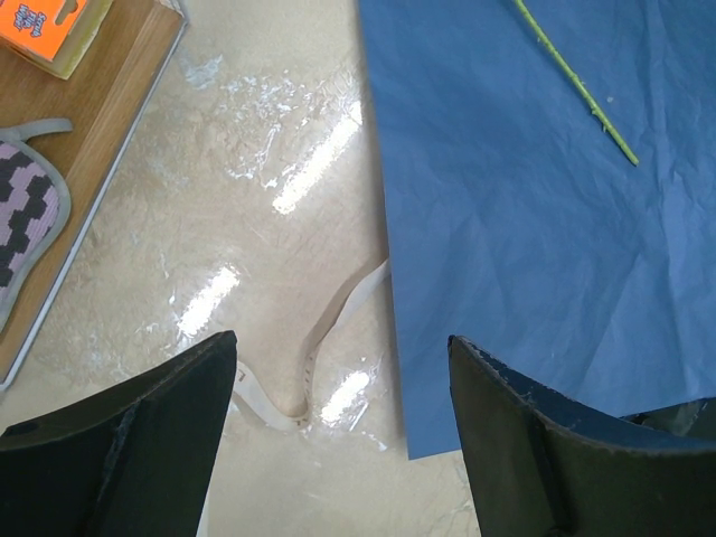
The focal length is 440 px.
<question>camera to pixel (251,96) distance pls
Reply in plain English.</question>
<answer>In camera coordinates, pixel (251,96) has a depth of 33.2 cm.</answer>
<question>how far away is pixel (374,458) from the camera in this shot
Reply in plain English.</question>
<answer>From the look of it, pixel (374,458) is 35.5 cm from the camera.</answer>
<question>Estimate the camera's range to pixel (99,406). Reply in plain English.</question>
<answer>From the viewpoint of this photo, pixel (99,406) is 8.4 cm away.</answer>
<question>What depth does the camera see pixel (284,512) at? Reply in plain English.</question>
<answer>The estimated depth of pixel (284,512) from the camera is 34.3 cm.</answer>
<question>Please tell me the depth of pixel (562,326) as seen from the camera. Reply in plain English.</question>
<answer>From the viewpoint of this photo, pixel (562,326) is 37.1 cm away.</answer>
